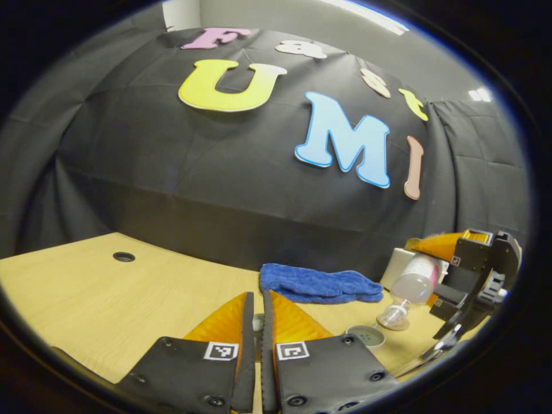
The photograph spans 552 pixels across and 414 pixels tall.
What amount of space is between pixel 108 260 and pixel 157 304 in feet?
0.618

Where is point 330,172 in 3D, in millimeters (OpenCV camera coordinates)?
(174, -124, 551)

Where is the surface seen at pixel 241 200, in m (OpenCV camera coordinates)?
(-0.093, -0.019, 0.496)

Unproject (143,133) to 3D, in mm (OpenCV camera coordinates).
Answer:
(-396, -263, 412)

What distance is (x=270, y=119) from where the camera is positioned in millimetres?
513

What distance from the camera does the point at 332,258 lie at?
55.8cm

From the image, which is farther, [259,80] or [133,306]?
[259,80]

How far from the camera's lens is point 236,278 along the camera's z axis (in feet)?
1.406

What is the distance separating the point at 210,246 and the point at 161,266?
16.5 centimetres

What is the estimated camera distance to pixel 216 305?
0.893 ft

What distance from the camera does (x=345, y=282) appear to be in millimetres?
479

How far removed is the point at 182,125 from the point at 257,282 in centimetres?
54.8

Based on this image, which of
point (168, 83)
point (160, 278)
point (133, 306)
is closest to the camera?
point (133, 306)

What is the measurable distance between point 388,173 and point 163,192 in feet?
2.521

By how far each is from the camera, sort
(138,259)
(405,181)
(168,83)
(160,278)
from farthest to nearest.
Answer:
(405,181) > (168,83) > (138,259) > (160,278)

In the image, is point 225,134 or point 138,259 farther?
point 225,134

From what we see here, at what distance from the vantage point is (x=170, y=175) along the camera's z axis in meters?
0.445

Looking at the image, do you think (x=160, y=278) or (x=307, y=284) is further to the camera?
(x=307, y=284)

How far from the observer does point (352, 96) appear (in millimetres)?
583

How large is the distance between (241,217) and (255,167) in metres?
0.164

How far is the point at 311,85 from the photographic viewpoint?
1.822 ft

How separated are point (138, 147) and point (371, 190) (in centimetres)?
77.0

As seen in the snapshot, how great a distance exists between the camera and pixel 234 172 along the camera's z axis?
0.489 metres
